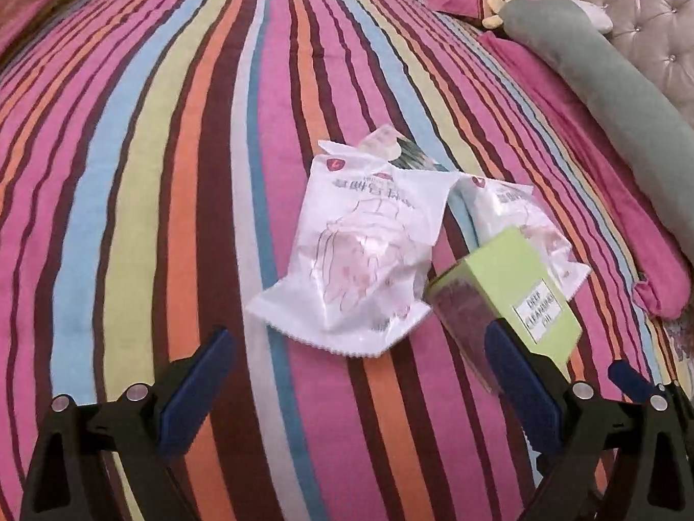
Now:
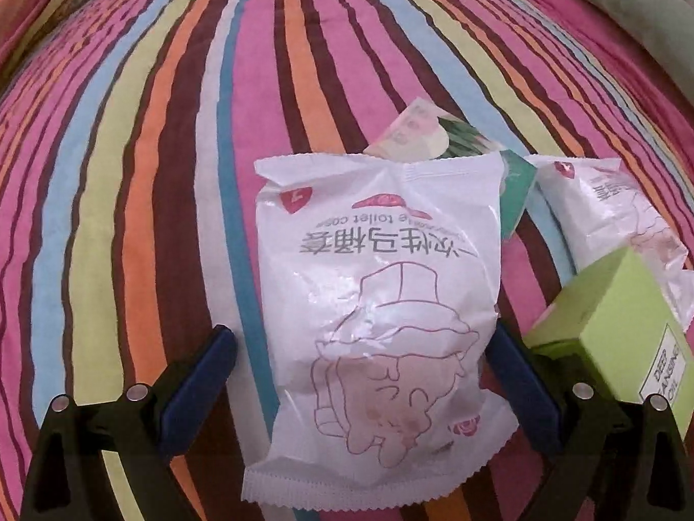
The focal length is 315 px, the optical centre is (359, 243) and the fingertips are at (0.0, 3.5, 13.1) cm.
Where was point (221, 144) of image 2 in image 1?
[250, 130]
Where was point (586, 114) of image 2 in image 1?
[517, 155]
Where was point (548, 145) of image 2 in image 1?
[474, 169]
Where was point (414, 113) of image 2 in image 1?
[381, 133]
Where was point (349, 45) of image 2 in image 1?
[343, 79]
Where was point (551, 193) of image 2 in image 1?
[467, 197]
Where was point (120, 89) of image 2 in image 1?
[165, 69]
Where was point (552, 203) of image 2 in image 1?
[468, 204]
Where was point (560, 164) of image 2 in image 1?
[476, 178]
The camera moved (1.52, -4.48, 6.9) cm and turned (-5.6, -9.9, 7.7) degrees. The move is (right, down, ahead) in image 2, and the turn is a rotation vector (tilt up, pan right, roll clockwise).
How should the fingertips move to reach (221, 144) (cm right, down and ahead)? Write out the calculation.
Same point in image 1: (250, 130)
Lens distortion: noticeable, but triangulation still works here
Corrected for the turn = (250, 130) rotated by (5.6, 9.9, -7.7) degrees = (289, 112)
Shift in x = 289 − 221 = 68 px
Pixels from centre = 289 − 359 = -70 px
Depth = (focal length × move right − pixels from centre × move ahead) ÷ shift = (315 × 1.52 − (-70) × 6.9) ÷ 68 = (478.8 − (-483)) ÷ 68 = 961.8 ÷ 68 = 14.1 cm
Right of the camera ≈ -6.9 cm
Down from the camera ≈ -4.9 cm
From the fingertips = (right, down, depth) − fingertips = (-6.9, -4.9, 14.1) − (0.0, 3.5, 13.1) = (-6.9, -8.4, 1.0) cm
If I closed now, would that point be between the fingertips? no
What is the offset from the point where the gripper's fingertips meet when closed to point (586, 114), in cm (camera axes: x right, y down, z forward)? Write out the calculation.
Same point in image 1: (517, 155)
Lens distortion: too large to triangulate
Depth by eye ≈ 21.0 cm
Right of the camera ≈ 20.4 cm
Down from the camera ≈ -11.6 cm
From the fingertips = (right, down, depth) − fingertips = (20.4, -11.6, 21.0) − (0.0, 3.5, 13.1) = (20.4, -15.1, 7.9) cm
If I closed now, would that point be between the fingertips? no
